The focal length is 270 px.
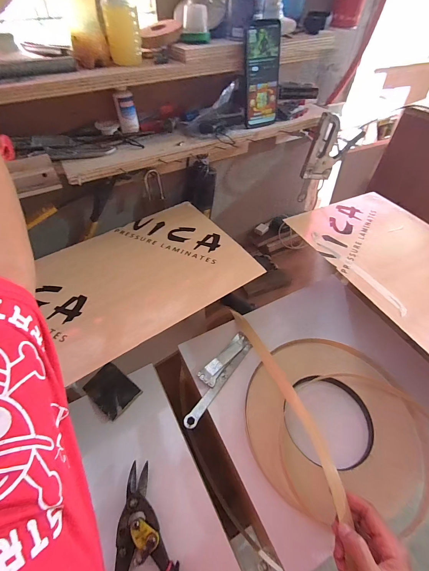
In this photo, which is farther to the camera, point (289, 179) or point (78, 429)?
point (289, 179)

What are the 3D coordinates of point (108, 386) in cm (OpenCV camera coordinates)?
(-21.0, 20.0, 53.3)

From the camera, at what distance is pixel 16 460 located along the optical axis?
0.500ft

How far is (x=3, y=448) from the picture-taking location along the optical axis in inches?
5.92

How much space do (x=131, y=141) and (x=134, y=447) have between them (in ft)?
1.842

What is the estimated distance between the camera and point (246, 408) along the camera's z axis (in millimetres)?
490

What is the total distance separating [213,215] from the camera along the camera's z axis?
0.895 metres

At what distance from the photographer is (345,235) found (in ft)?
1.954

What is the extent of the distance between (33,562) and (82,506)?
0.203 ft

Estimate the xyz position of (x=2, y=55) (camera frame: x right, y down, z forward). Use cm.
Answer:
(-33.4, -36.3, 42.4)

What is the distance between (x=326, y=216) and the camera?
64.3 centimetres

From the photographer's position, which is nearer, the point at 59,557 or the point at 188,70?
the point at 59,557

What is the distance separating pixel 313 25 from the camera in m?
0.567

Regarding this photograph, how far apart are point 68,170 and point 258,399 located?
52.8cm

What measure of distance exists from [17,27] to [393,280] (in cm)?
84.7

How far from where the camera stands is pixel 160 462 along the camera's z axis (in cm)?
45.1

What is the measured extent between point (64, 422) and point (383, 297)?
1.672ft

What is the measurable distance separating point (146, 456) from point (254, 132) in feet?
2.175

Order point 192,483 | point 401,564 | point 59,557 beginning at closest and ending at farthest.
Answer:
point 59,557, point 401,564, point 192,483

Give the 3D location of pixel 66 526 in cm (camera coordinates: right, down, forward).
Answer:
(-9.5, 15.5, 17.3)

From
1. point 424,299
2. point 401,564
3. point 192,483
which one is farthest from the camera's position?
point 424,299

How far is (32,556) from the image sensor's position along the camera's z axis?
14.1cm

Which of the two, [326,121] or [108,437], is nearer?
[108,437]
